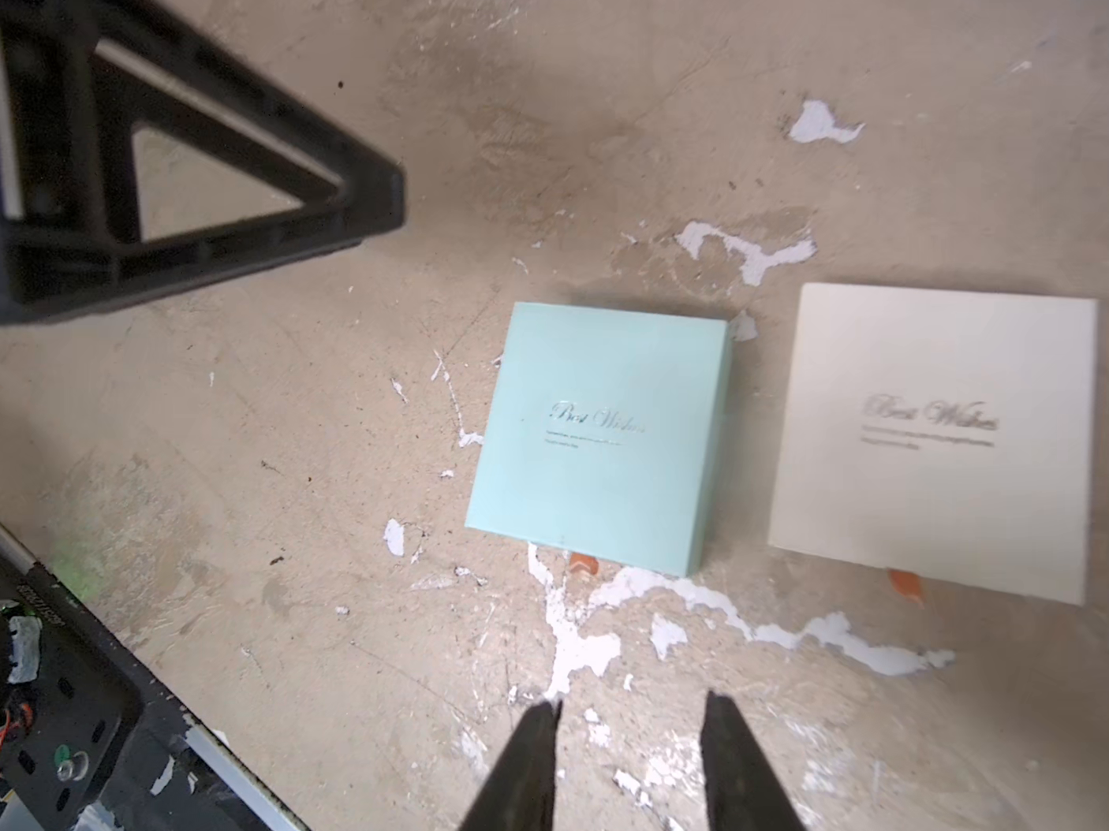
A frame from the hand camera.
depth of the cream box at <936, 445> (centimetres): 18
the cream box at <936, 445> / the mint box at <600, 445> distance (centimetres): 12
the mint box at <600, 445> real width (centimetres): 10
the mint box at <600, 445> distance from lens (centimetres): 21
